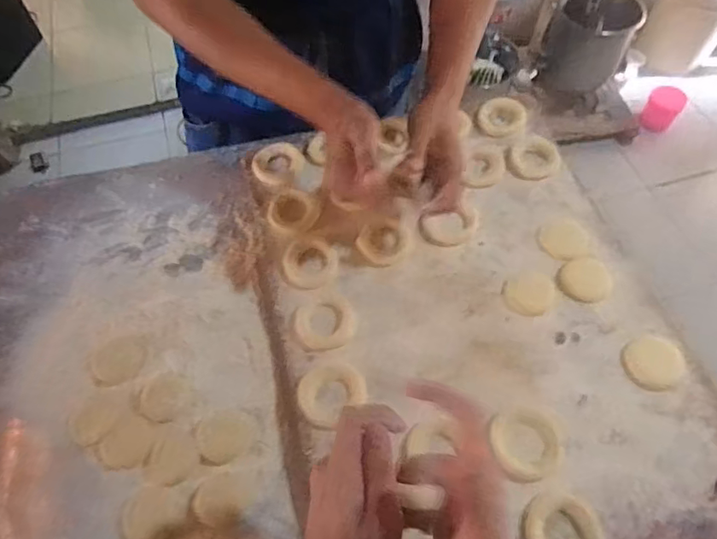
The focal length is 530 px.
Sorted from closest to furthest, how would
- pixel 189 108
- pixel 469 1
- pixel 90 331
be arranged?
pixel 90 331, pixel 469 1, pixel 189 108

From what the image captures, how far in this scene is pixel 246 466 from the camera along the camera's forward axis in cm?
53.1

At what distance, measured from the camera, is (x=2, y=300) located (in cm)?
62.1

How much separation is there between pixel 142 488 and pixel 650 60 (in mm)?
2444

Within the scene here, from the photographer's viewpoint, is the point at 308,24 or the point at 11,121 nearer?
the point at 308,24

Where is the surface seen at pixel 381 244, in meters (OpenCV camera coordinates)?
(0.028, -0.030, 0.639)

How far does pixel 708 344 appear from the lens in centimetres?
174.3

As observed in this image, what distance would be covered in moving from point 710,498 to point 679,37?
2160 mm

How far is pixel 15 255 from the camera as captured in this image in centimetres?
64.8

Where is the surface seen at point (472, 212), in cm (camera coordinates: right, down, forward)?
(14.6, -7.4, 68.1)

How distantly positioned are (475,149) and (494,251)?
165mm

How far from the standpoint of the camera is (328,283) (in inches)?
24.00

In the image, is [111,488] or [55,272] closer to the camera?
[111,488]

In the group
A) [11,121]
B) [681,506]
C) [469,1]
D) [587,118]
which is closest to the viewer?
[681,506]

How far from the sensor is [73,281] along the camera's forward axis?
25.26 inches

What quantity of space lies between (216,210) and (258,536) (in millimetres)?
397

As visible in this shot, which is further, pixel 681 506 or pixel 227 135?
pixel 227 135

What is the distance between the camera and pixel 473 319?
23.20 inches

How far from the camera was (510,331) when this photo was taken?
1.901ft

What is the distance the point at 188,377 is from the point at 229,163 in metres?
0.311

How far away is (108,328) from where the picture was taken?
23.05 inches

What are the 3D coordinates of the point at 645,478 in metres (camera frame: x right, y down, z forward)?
(0.269, 0.196, 0.501)

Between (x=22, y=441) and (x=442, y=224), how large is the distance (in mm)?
520
